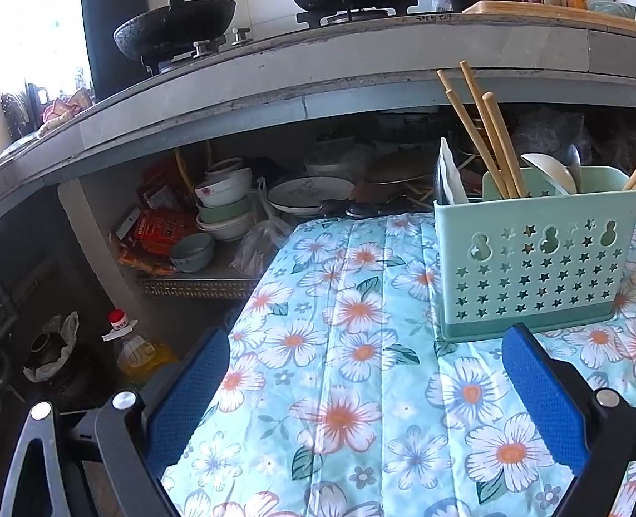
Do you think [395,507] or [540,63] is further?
[540,63]

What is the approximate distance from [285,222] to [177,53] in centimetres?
45.5

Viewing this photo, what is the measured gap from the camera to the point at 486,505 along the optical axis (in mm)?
161

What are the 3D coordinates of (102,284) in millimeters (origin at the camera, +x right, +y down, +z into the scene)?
(-601, 79, 808)

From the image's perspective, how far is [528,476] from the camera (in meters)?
0.17

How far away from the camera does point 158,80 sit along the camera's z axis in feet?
1.35

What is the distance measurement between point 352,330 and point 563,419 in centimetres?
27.5

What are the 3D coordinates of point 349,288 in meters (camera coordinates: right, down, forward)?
(0.036, 0.034, 0.389)

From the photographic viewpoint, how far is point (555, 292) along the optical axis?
251 mm

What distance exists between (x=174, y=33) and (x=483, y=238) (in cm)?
68.8

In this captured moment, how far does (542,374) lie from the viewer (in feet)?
0.25

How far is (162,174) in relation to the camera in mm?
916

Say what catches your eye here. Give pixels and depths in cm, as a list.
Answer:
- white spoon [546,168]: 21.1 cm
- grey concrete counter [365,48]: 33.5 cm
- wok [173,26]: 52.7 cm
- flowered cloth [365,382]: 28.0 cm
- green holder [535,265]: 24.1 cm

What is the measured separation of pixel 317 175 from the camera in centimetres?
87.3

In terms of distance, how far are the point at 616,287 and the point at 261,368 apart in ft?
1.16

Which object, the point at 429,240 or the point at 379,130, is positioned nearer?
the point at 429,240

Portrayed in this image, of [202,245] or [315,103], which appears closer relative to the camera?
[315,103]

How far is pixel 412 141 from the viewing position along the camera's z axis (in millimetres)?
775
